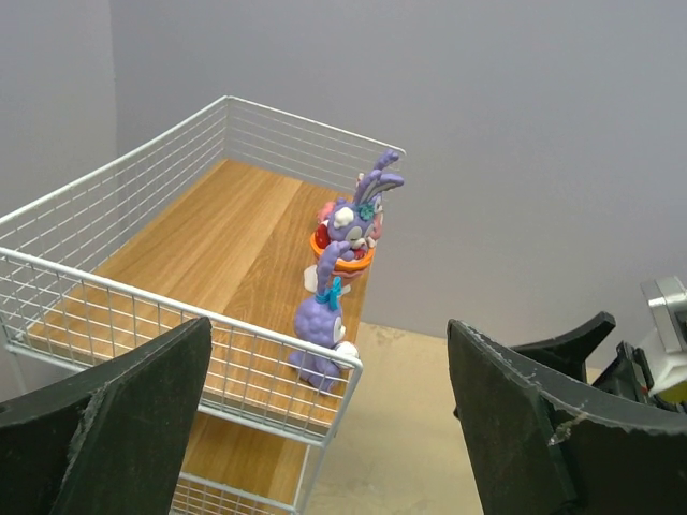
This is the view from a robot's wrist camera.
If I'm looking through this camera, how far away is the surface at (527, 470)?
3.3 in
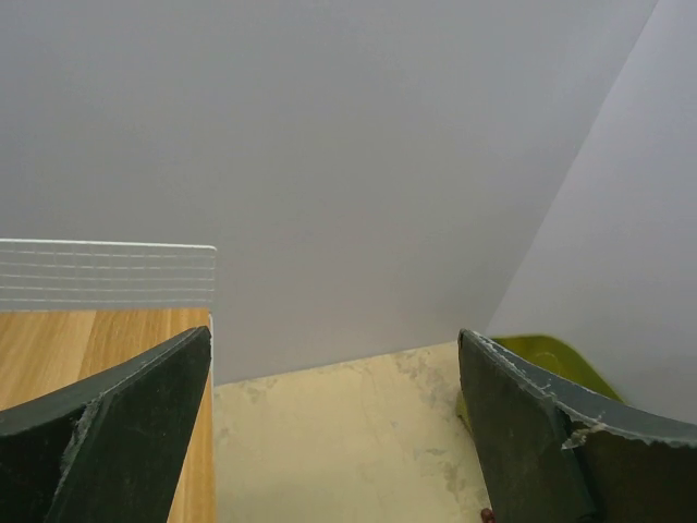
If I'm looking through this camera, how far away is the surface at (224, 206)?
24.3 in
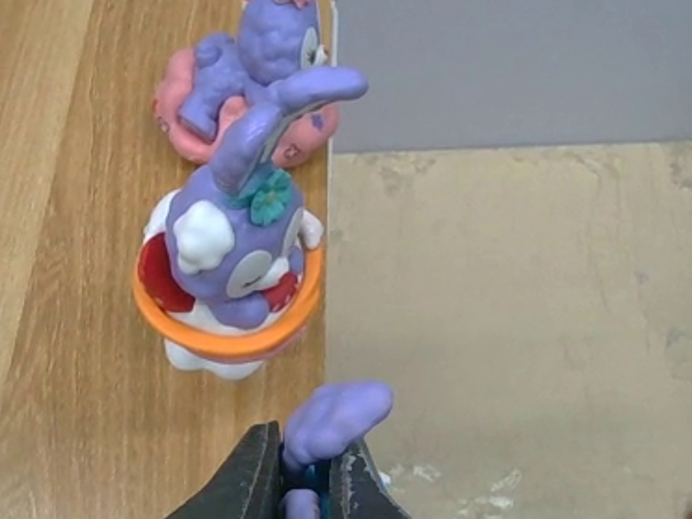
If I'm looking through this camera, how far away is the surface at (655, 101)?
31.9 in
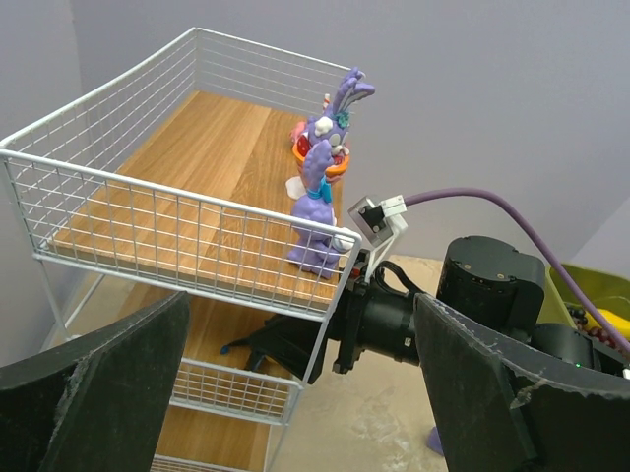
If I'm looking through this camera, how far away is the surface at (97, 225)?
10.1 in
